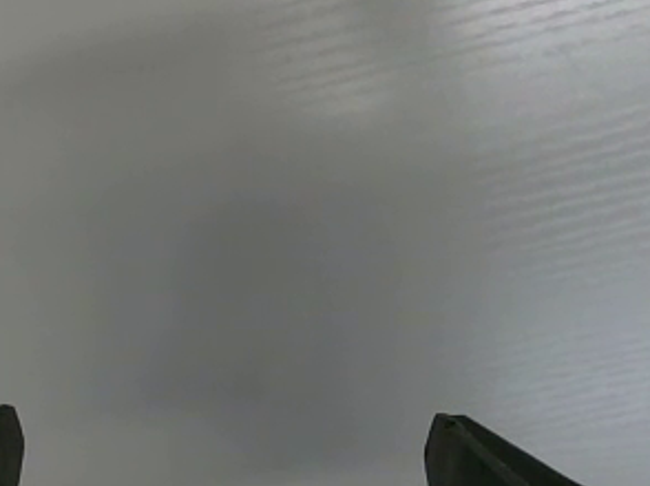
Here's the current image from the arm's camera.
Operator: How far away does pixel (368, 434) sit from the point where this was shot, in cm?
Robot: 28.8 centimeters
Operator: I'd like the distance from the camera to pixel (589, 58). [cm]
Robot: 25.7 centimeters
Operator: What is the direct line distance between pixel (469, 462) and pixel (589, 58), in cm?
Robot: 16.6 centimeters
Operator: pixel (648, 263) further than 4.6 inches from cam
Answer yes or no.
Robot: Yes
